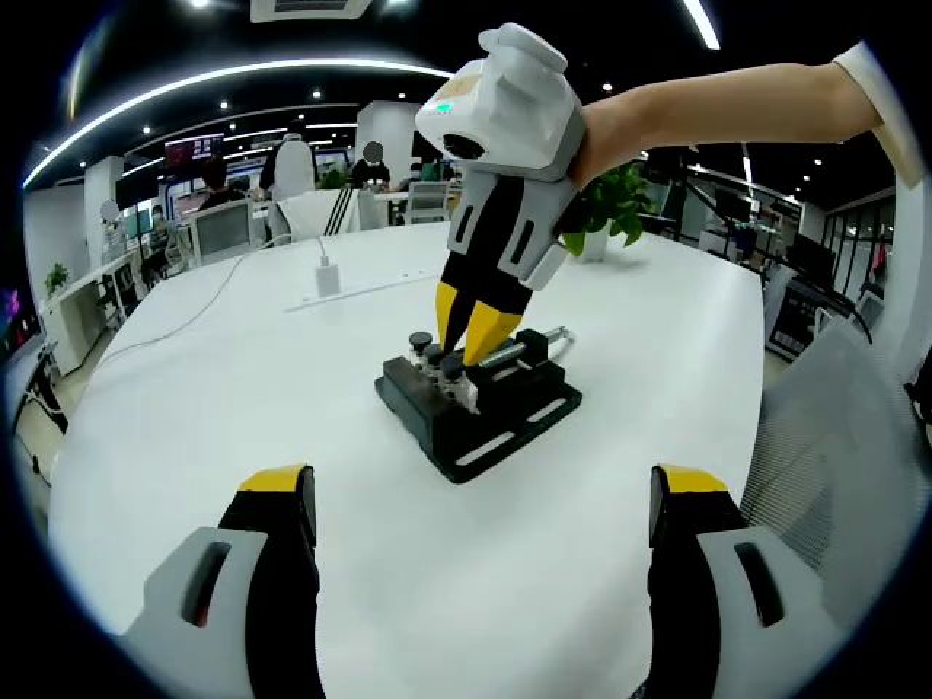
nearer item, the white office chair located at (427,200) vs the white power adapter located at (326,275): the white power adapter
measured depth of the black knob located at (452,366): 0.212 metres
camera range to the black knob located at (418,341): 0.238 metres
